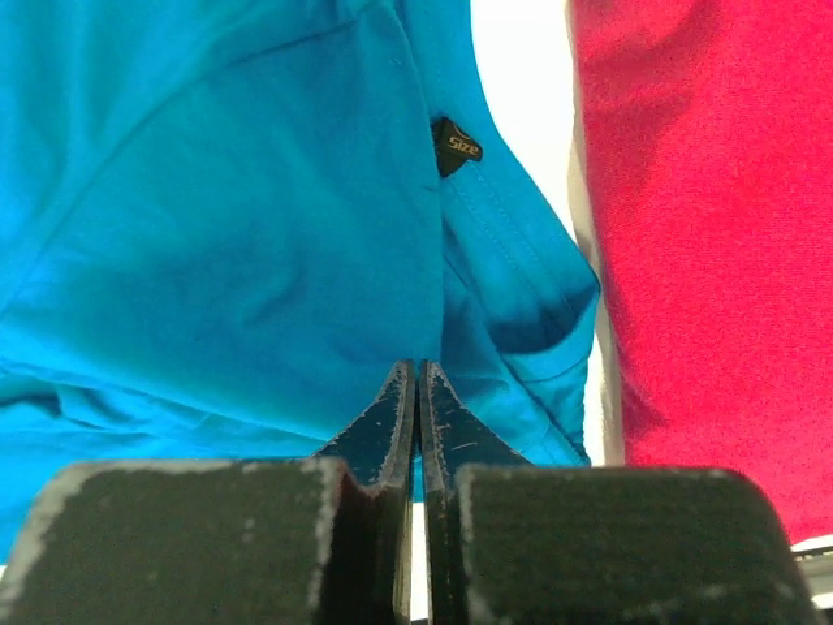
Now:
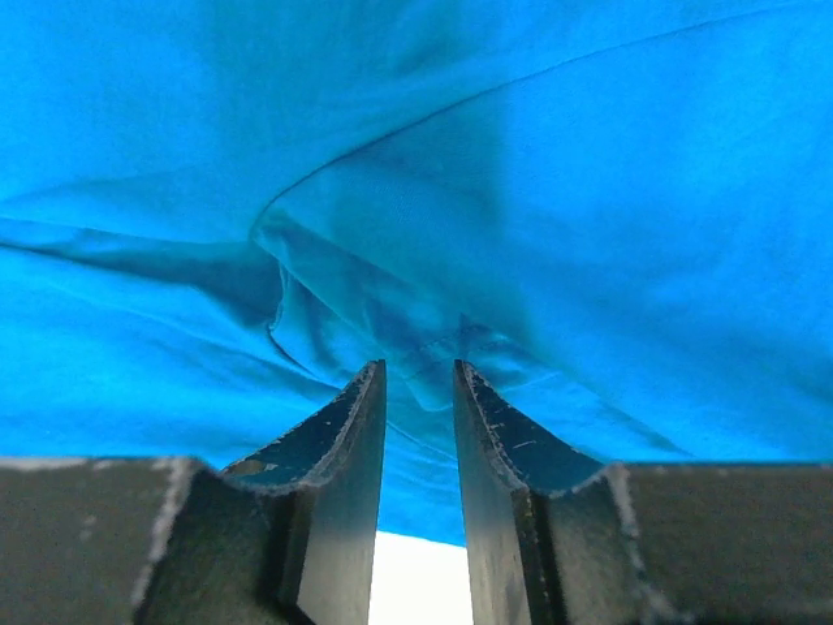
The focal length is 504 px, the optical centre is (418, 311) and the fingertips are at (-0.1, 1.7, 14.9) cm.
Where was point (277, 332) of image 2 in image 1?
[66, 412]
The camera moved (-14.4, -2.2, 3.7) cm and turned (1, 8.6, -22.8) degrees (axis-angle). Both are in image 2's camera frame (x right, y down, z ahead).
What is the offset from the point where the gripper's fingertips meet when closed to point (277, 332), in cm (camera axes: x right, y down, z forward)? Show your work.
Match in image 1: (66, 412)
Lens distortion: small
Corrected for the turn = (66, 412) rotated by (-1, -8.6, 22.8) degrees = (-76, 255)
Disparity in x = -76 - 277 = -353 px
Pixels from centre = -76 - 418 = -494 px
Depth = (focal length * move right - pixels from centre * move ahead) / disparity = (504 * (-14.4) - (-494) * 3.7) / (-353) = (-7257.6 - (-1827.8)) / (-353) = -5429.8 / (-353) = 15.4 cm
Right of the camera = (x - centre x) * depth / focal length = (277 - 418) * 15.4 / 504 = -4.3 cm
Down from the camera = (y - centre y) * depth / focal length = (332 - 311) * 15.4 / 504 = 0.6 cm
From the fingertips = (right, down, depth) - fingertips = (-4.3, 0.6, 15.4) - (-0.1, 1.7, 14.9) = (-4.2, -1.1, 0.5) cm
Would the fingertips close on that exact spot? maybe
